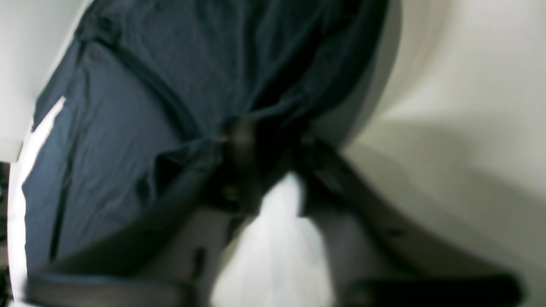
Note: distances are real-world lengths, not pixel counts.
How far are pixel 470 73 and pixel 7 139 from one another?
3.189 feet

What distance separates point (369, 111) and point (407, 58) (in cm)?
2.9

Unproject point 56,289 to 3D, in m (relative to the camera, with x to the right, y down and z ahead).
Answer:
(-0.036, 0.023, 0.038)

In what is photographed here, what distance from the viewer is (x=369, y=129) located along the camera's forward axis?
4.31 inches

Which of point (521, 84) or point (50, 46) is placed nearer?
point (521, 84)

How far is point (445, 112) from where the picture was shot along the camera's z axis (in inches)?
3.66

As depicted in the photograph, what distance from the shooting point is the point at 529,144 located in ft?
0.251

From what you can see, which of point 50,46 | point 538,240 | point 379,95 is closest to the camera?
point 538,240

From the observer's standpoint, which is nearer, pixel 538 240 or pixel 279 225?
pixel 538 240

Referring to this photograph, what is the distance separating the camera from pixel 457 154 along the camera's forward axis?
0.088 m

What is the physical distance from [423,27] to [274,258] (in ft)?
0.437

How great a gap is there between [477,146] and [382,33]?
65 millimetres

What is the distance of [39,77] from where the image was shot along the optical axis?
57.9 cm

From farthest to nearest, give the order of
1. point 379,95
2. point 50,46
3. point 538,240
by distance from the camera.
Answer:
1. point 50,46
2. point 379,95
3. point 538,240

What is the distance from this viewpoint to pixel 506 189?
0.078 metres

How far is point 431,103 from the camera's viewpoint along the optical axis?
96mm

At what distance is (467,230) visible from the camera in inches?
3.25

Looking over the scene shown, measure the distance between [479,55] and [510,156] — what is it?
0.135ft

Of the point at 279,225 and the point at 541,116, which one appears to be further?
the point at 279,225

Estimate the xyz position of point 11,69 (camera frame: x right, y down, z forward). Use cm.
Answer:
(-61.8, -20.0, 53.9)

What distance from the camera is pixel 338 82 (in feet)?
0.381

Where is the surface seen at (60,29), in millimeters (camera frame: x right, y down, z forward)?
(-499, -292, 539)
